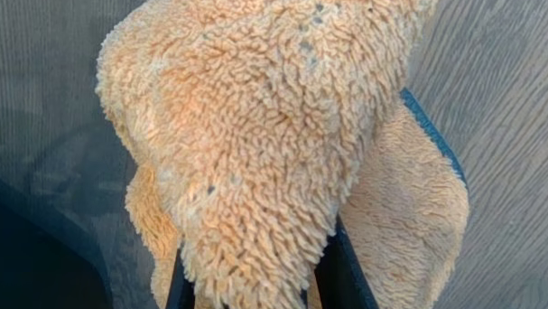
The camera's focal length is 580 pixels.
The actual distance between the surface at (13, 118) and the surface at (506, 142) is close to 15 inches.
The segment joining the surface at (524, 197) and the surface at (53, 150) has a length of 15 inches.
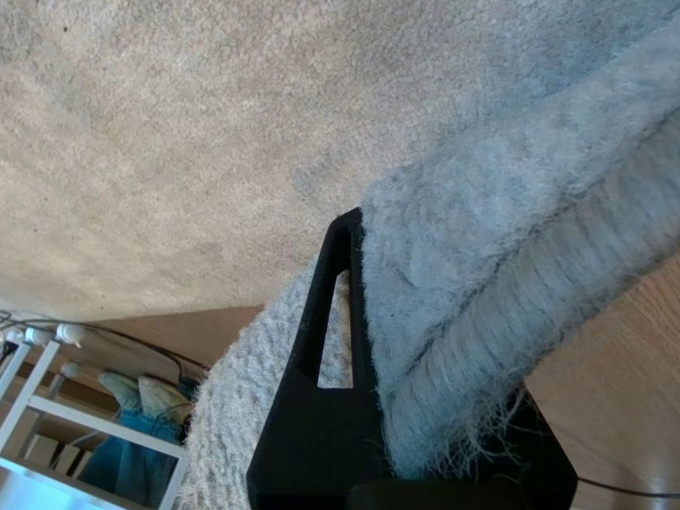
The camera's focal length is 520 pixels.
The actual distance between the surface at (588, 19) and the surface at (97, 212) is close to 18 inches.
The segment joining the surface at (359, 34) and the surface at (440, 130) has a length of 3 inches.
